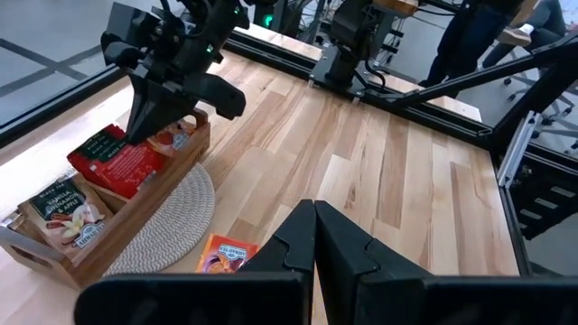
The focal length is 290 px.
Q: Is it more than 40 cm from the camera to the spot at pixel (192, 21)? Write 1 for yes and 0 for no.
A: 0
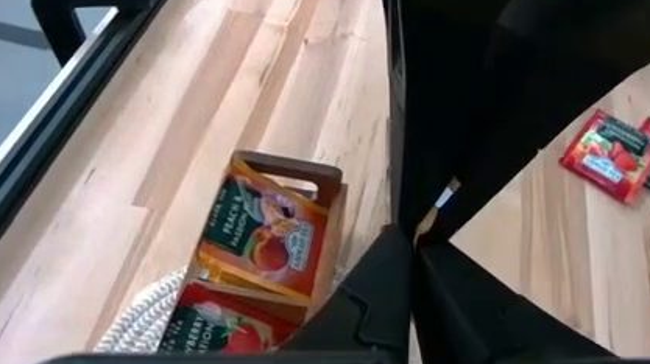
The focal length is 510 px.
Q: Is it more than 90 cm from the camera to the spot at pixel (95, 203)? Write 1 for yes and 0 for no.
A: 0
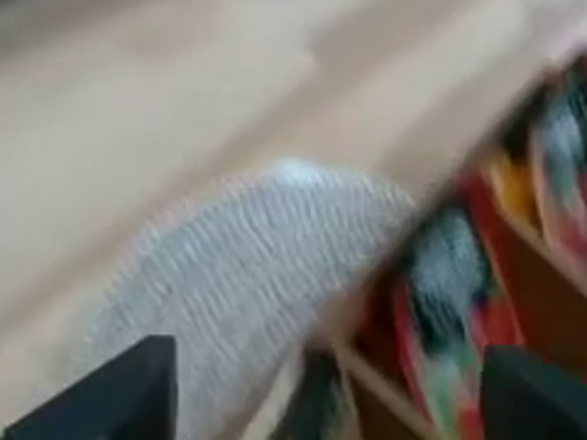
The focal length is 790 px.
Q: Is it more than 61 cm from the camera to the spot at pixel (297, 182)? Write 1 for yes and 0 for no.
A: 0
